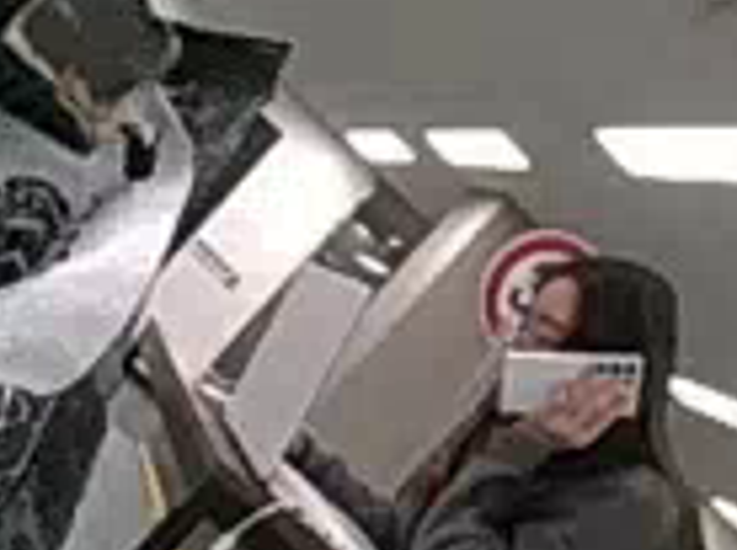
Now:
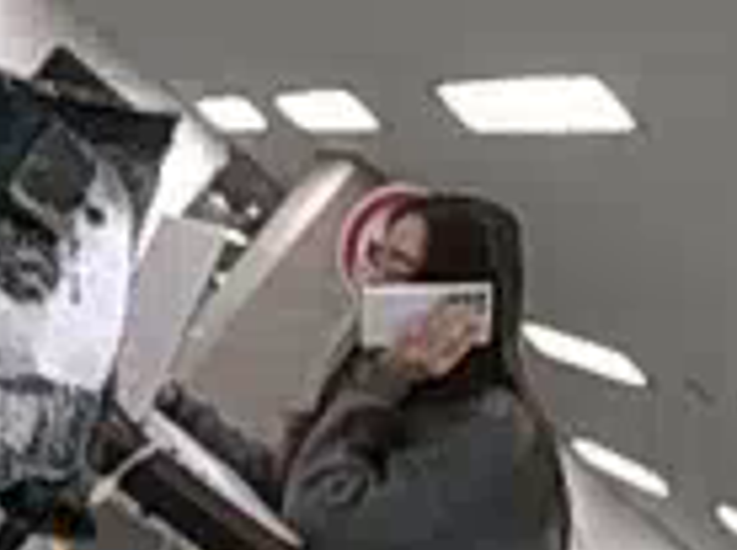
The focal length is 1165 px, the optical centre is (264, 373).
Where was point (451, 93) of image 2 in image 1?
[609, 136]
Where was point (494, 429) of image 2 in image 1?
[634, 509]
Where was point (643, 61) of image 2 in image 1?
out of view
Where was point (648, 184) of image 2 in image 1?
out of view
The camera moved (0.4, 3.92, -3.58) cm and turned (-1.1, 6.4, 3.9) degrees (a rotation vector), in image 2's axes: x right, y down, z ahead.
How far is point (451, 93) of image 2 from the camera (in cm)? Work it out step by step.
Same point in image 1: (609, 136)
Lens distortion: small
Without the rotation = (609, 136) rotated by (1.1, -6.4, -3.9) degrees = (456, 101)
Shift in y = 101 − 93 = 8 px, too small to triangulate
Estimated depth ≈ 472.0 cm
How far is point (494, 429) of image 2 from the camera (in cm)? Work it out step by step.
Same point in image 1: (634, 509)
Lens distortion: small
Without the rotation = (634, 509) rotated by (1.1, -6.4, -3.9) degrees = (502, 462)
Shift in y = 462 − 429 = 33 px
Pixels from centre = 462 − 373 = 89 px
Depth = (focal length × move down − pixels from centre × move ahead) / shift = (1165 × 3.92 − 89 × (-3.58)) / 33 = (4566.8 − (-318.62)) / 33 = 4885.42 / 33 = 148.0 cm
